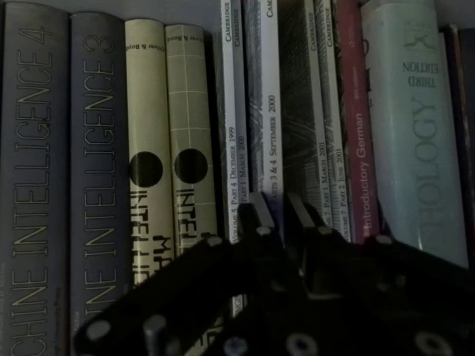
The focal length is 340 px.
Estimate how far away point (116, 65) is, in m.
0.22
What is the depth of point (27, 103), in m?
0.21
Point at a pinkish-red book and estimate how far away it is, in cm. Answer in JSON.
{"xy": [356, 154], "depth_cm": 19.6}
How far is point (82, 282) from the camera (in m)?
0.21
